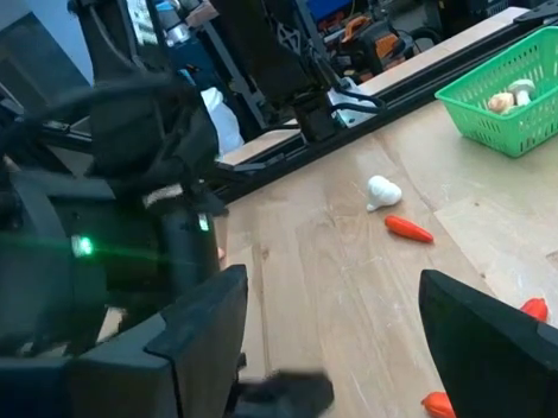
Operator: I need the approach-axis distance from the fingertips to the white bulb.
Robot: ~29 centimeters
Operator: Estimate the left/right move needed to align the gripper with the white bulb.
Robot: Right by 8 centimeters
